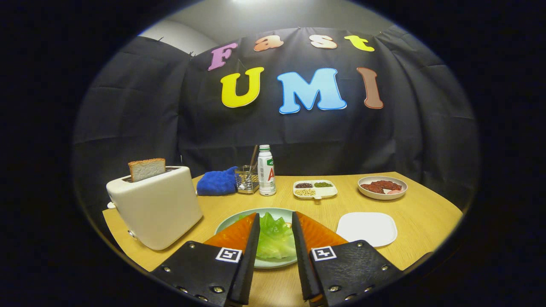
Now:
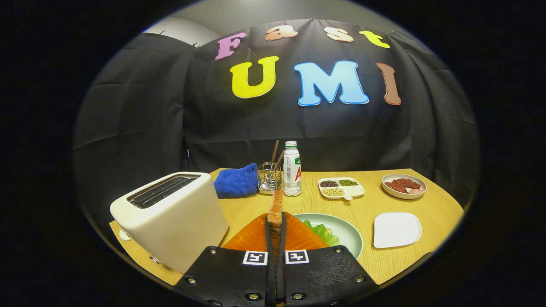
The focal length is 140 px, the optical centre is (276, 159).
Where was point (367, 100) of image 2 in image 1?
[344, 106]
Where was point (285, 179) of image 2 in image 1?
[259, 179]
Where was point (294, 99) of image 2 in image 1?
[276, 107]
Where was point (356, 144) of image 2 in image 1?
[335, 148]
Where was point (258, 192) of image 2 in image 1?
[237, 191]
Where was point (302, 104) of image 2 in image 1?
[283, 112]
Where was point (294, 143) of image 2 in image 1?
[267, 146]
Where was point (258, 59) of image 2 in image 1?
[245, 70]
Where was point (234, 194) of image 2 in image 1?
[215, 192]
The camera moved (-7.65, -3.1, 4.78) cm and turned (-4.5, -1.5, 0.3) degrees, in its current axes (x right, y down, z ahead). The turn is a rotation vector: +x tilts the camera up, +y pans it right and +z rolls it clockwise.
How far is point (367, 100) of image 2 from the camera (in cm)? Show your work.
In image 1: (344, 106)
Lens distortion: too large to triangulate
Depth ≈ 52.7 cm
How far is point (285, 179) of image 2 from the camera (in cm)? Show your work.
In image 1: (259, 179)
Lens distortion: small
Corrected for the turn = (259, 179) rotated by (4.5, 1.5, -0.3) degrees = (263, 168)
Shift in x = 263 - 285 = -22 px
Pixels from centre = 263 - 276 = -13 px
Depth = (focal length × move right - pixels from centre × move ahead) / shift = (140 × (-7.65) - (-13) × 4.78) / (-22) = (-1071 - (-62.14)) / (-22) = -1008.86 / (-22) = 45.9 cm
